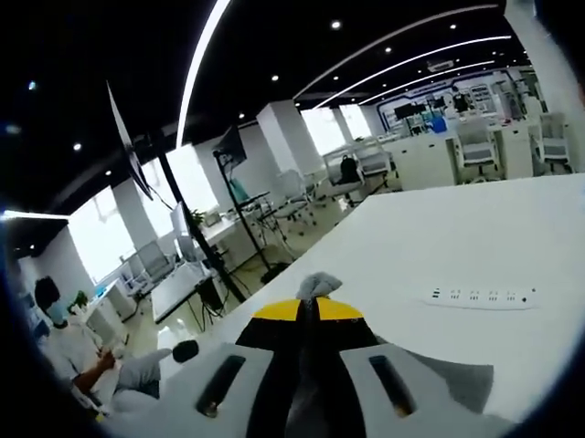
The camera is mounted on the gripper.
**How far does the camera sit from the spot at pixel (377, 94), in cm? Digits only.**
546

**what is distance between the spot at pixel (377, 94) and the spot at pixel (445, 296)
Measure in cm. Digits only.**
714

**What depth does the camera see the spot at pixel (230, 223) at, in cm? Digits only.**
214

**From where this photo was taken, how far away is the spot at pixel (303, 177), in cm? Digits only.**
395

